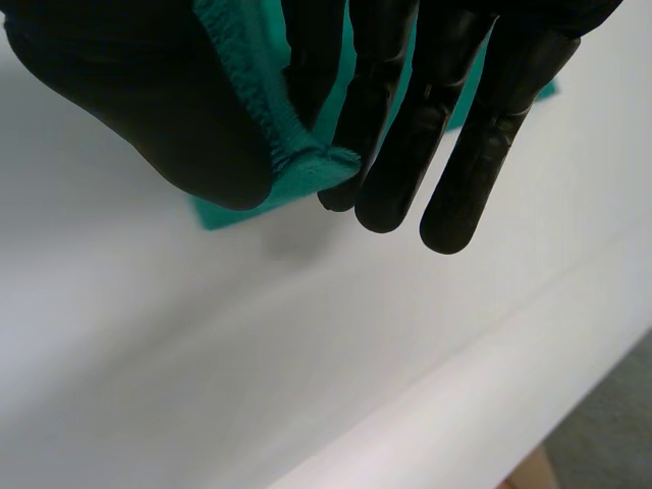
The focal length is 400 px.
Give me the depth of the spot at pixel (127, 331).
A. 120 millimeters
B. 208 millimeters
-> B.
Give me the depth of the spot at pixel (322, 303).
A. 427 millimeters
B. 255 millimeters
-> B.
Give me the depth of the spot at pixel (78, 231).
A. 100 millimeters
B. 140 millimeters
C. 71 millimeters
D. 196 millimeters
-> D.
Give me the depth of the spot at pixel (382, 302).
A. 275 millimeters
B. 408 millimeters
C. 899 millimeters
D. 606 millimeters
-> A.
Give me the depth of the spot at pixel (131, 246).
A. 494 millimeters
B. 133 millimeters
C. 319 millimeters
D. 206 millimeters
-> D.
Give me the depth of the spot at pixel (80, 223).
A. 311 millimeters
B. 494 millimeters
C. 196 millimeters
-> C.
